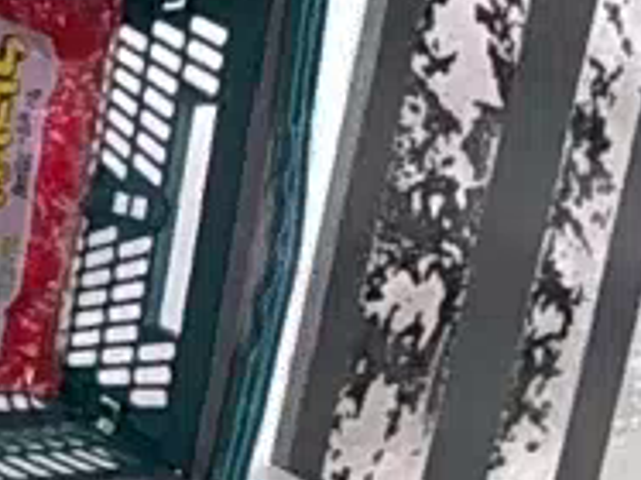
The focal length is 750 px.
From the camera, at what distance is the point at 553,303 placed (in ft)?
7.816

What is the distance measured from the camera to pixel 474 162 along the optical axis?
1975 millimetres

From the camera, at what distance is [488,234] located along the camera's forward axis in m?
2.072

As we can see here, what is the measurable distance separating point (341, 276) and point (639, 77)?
137.3 cm

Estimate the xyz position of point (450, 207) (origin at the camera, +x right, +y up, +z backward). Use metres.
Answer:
(0.304, 0.081, -1.929)

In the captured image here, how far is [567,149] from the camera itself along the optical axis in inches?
90.07

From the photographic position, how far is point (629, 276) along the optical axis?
271.9 centimetres

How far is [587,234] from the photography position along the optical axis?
246.7cm

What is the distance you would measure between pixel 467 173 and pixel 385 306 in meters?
0.412

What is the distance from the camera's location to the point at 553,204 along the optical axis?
2.283 meters

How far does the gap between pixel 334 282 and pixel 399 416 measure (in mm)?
459

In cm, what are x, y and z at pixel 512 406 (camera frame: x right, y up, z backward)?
(53.6, -48.3, -232.5)

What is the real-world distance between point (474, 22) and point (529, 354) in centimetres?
99.8

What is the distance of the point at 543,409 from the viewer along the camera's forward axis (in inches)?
96.92

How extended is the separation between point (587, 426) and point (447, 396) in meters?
0.861

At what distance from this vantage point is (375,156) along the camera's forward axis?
1.693 meters

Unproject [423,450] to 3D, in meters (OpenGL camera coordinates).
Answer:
(0.252, -0.547, -2.031)
